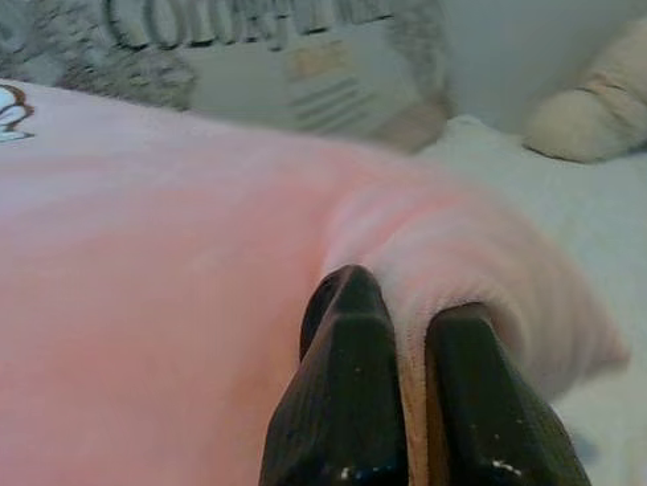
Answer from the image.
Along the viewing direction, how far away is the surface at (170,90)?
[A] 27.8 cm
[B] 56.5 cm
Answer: B
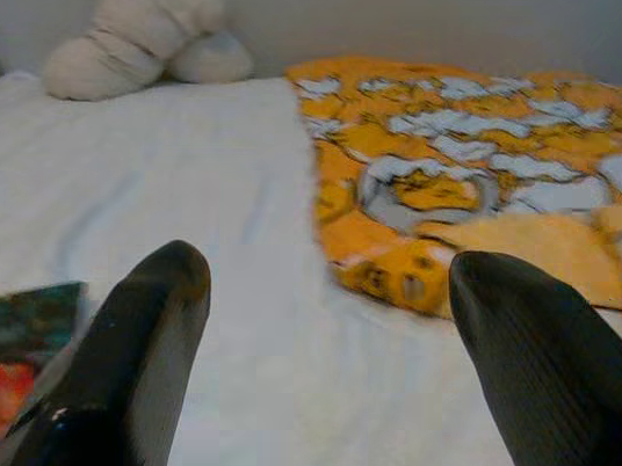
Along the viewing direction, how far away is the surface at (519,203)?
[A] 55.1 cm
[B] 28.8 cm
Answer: A
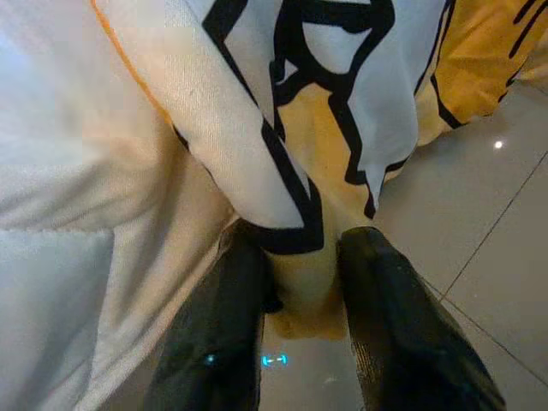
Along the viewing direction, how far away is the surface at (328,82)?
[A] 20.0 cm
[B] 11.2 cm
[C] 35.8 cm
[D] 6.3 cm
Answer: B
